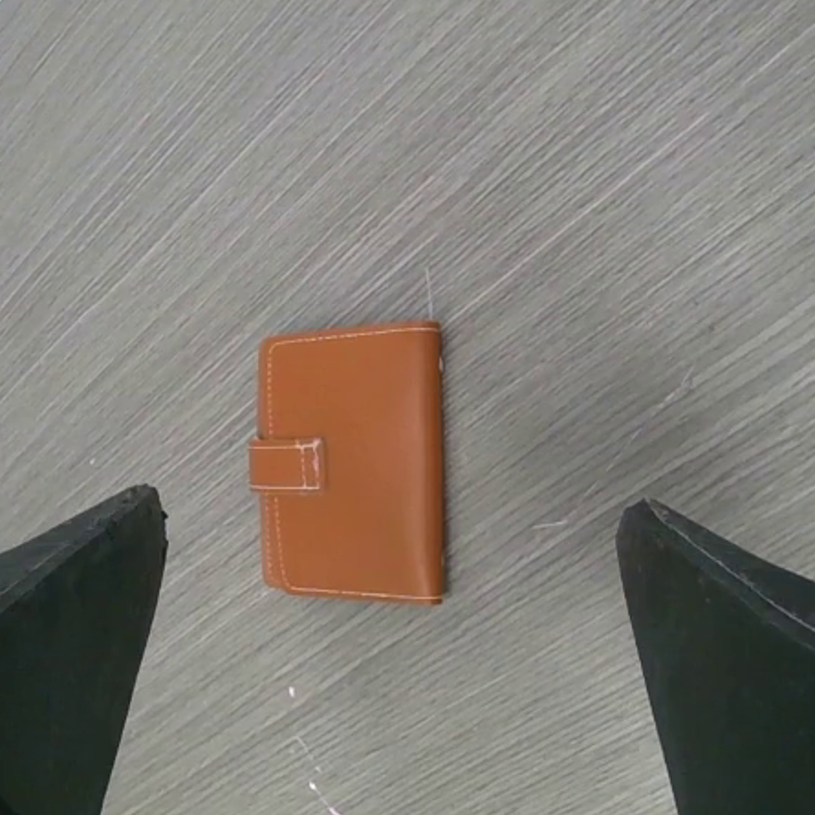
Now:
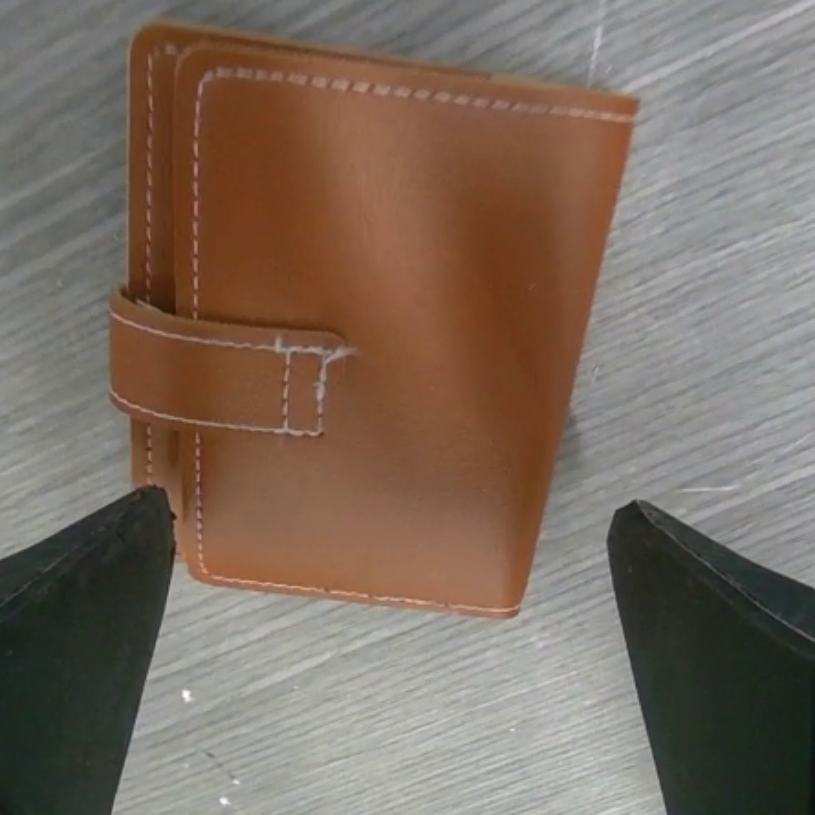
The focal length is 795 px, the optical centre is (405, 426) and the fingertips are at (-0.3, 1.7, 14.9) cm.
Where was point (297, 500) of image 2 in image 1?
[318, 530]
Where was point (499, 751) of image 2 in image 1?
[471, 750]
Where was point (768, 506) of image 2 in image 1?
[591, 533]
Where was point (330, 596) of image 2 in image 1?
[342, 596]
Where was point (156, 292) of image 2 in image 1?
[266, 438]
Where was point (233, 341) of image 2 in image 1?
[283, 446]
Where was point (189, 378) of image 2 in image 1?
[269, 466]
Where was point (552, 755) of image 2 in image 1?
[507, 757]
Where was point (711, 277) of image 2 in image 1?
[509, 398]
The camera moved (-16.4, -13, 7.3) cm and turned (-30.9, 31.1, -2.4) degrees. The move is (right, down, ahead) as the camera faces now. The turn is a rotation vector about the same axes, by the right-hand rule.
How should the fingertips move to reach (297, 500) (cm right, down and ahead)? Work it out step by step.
Same point in image 1: (318, 530)
Lens distortion: small
With the camera's turn undone = (318, 530) rotated by (30.9, -31.1, 2.4) degrees = (-247, 17)
Parallax in x = -247 - 297 = -544 px
Pixels from centre = -247 - 405 = -652 px
Depth = (focal length · move right - pixels from centre · move ahead) / parallax = (795 · (-16.4) - (-652) · 7.3) / (-544) = (-13038 - (-4759.6)) / (-544) = -8278.4 / (-544) = 15.2 cm
Right of the camera = (x - centre x) · depth / focal length = (297 - 405) · 15.2 / 795 = -2.1 cm
Down from the camera = (y - centre y) · depth / focal length = (500 - 426) · 15.2 / 795 = 1.4 cm
From the fingertips = (right, down, depth) - fingertips = (-2.1, 1.4, 15.2) - (-0.3, 1.7, 14.9) = (-1.8, -0.3, 0.3) cm
Between the fingers? yes
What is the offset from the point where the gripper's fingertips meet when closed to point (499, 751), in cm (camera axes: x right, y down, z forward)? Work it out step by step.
Same point in image 1: (471, 750)
Lens distortion: small
With the camera's turn undone = (471, 750) rotated by (30.9, -31.1, 2.4) degrees = (5, 296)
Parallax in x = 5 - 499 = -494 px
Pixels from centre = 5 - 405 = -400 px
Depth = (focal length · move right - pixels from centre · move ahead) / parallax = (795 · (-16.4) - (-400) · 7.3) / (-494) = (-13038 - (-2920)) / (-494) = -10118 / (-494) = 20.5 cm
Right of the camera = (x - centre x) · depth / focal length = (499 - 405) · 20.5 / 795 = 2.4 cm
Down from the camera = (y - centre y) · depth / focal length = (751 - 426) · 20.5 / 795 = 8.4 cm
From the fingertips = (right, down, depth) - fingertips = (2.4, 8.4, 20.5) - (-0.3, 1.7, 14.9) = (2.7, 6.7, 5.6) cm
Between the fingers? no
